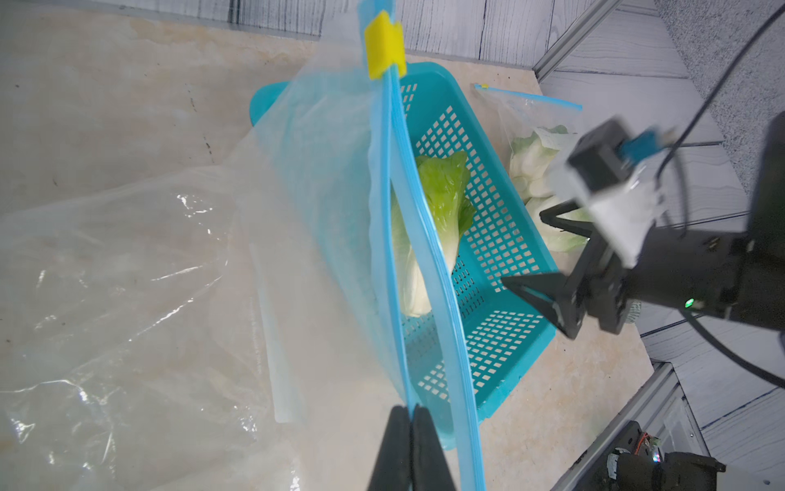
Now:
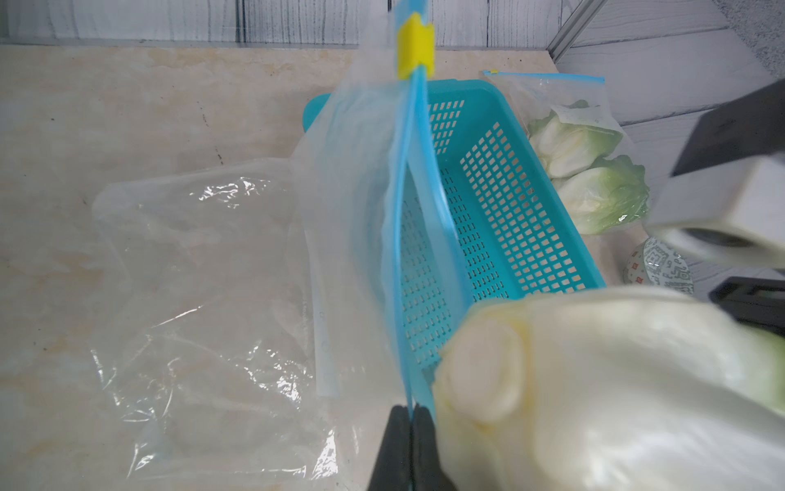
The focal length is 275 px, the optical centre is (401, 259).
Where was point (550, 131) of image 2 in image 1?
[532, 153]
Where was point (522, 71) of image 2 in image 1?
[510, 89]
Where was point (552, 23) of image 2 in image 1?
[540, 46]
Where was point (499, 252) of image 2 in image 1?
[478, 262]
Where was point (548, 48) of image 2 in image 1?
[534, 68]
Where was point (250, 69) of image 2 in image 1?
[243, 55]
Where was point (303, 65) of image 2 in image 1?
[298, 57]
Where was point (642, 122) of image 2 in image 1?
hidden
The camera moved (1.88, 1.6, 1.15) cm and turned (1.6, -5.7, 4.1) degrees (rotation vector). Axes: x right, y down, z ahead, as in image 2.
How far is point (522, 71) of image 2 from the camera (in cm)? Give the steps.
In image 1: (510, 89)
Lens distortion: small, but non-square pixels can throw off triangulation
Depth by eye ≈ 55.9 cm
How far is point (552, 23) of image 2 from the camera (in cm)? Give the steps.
In image 1: (540, 46)
Lens distortion: small, but non-square pixels can throw off triangulation
Depth by eye ≈ 56.1 cm
